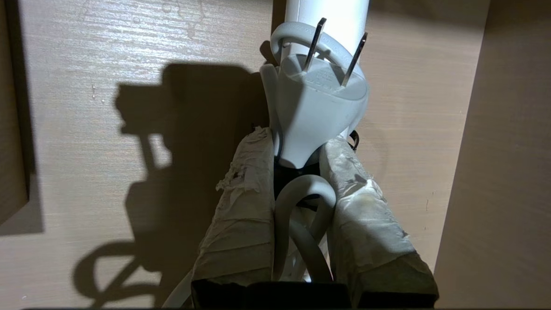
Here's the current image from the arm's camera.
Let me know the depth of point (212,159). 16.8 centimetres
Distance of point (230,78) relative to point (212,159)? 4.6 centimetres
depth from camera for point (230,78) 16.0 centimetres
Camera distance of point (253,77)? 16.4 centimetres
